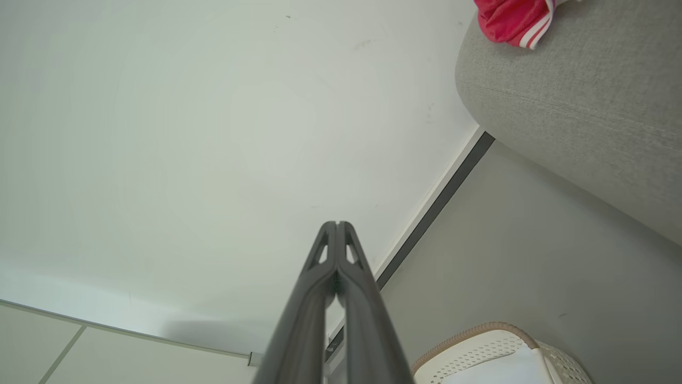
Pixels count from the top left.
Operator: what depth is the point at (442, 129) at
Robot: 670 mm
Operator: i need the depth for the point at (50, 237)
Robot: 756 mm
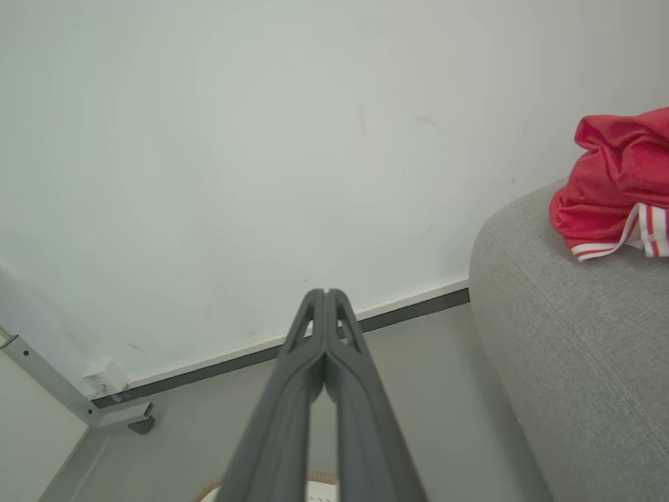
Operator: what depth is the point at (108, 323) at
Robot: 880 mm
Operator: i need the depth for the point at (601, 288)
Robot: 270 mm
